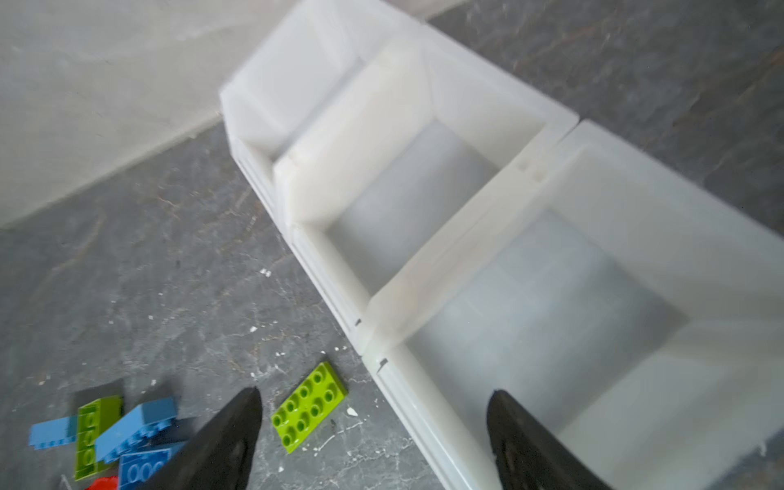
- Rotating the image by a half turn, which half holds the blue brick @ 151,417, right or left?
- Right
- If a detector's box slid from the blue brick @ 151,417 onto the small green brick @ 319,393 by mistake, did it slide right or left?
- Right
